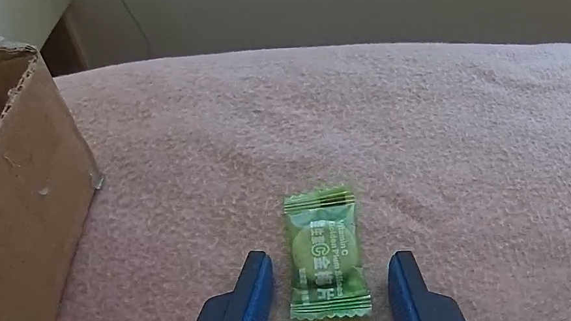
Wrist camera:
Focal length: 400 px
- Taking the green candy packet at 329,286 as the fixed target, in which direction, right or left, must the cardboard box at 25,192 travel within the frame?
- right
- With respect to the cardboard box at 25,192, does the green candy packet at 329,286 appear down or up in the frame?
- down
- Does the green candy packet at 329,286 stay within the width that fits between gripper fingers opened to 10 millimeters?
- no
